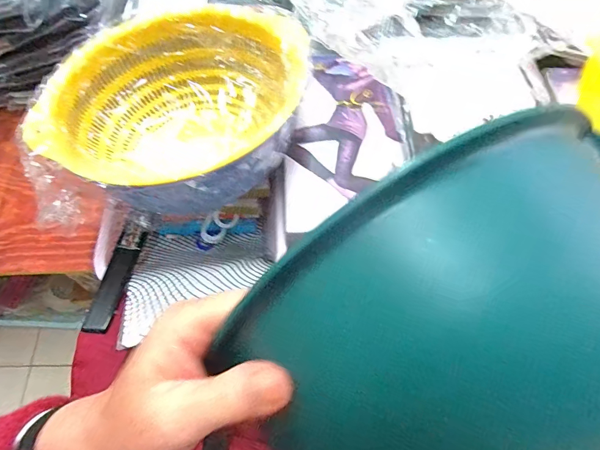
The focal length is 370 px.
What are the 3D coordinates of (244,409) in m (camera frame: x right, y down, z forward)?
(-0.022, 0.072, 0.142)

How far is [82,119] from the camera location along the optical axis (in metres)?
0.425

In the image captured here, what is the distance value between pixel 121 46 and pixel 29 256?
312 mm

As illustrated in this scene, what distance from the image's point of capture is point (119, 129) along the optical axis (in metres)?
0.468

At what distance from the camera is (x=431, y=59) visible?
0.507 meters

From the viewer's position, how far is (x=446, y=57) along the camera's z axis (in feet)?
1.661

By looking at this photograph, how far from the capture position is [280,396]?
14.1 cm

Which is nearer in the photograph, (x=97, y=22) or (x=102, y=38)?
(x=102, y=38)

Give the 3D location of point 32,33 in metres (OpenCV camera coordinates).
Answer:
(-0.359, -0.256, 0.473)

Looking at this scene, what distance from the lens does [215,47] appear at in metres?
0.484

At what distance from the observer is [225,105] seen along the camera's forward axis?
503 mm

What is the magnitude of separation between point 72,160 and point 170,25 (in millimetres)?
238

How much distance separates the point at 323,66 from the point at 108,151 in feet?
1.004

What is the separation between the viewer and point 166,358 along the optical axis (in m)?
0.158

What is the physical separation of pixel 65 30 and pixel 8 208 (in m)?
0.273

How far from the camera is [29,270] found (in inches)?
19.28

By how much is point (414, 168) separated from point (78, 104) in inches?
17.28

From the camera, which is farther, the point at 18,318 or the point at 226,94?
the point at 18,318

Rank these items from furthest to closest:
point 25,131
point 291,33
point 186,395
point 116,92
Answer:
1. point 116,92
2. point 291,33
3. point 25,131
4. point 186,395

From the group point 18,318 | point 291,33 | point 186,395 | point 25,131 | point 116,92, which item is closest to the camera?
point 186,395

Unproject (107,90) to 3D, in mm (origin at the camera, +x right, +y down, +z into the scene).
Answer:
(-247, -173, 460)

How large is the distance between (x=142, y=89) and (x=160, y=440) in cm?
46.8

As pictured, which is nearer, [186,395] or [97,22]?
[186,395]
